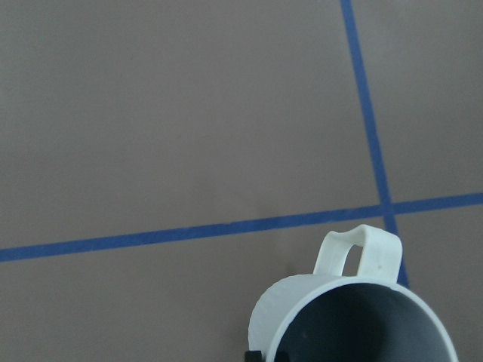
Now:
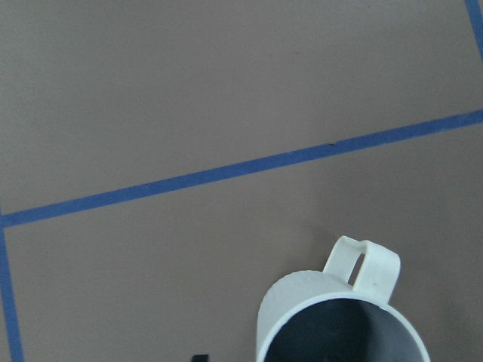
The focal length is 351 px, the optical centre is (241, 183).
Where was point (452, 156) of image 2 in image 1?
hidden
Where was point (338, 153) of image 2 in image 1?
[232, 233]
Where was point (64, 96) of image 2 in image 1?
out of view
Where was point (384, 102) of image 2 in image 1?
[280, 189]
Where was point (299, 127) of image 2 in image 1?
[198, 205]
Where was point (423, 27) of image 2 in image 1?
[323, 124]
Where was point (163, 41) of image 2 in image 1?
[81, 108]
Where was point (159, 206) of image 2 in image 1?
[53, 267]
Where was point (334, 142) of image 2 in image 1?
[230, 223]
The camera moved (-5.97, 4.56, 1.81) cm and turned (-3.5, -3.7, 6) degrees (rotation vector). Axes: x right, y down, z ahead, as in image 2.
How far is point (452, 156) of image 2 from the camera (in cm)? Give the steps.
In image 1: hidden, so can't triangulate
Depth: about 26.4 cm
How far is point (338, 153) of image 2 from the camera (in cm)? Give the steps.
In image 1: (232, 233)
Lens distortion: small
Corrected for the turn = (232, 233) rotated by (3.5, 3.7, -6) degrees = (259, 211)
Disparity in x = 259 - 338 = -79 px
Pixels from centre = 259 - 241 = 18 px
Depth = (focal length * move right - pixels from centre * move ahead) / disparity = (351 * (-5.97) - 18 * 1.81) / (-79) = (-2095.47 - 32.58) / (-79) = -2128.05 / (-79) = 26.9 cm
